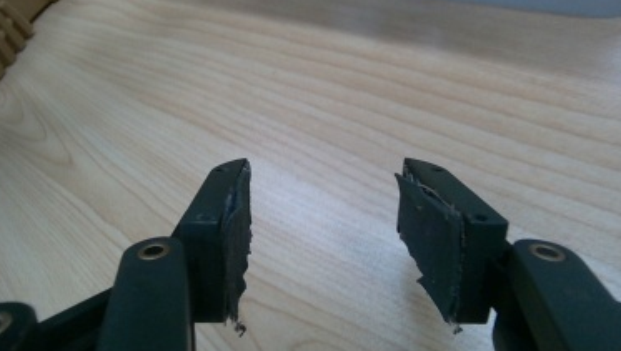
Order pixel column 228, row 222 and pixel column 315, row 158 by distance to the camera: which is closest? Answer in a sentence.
The nearer to the camera, of pixel column 228, row 222 and pixel column 315, row 158, is pixel column 228, row 222.
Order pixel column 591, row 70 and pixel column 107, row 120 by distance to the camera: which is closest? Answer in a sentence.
The nearer to the camera, of pixel column 591, row 70 and pixel column 107, row 120, is pixel column 591, row 70.
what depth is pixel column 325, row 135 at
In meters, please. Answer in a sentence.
From the lens, pixel column 325, row 135 is about 0.17 m away.
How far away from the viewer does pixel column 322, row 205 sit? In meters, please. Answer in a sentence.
The depth of pixel column 322, row 205 is 0.15 m.
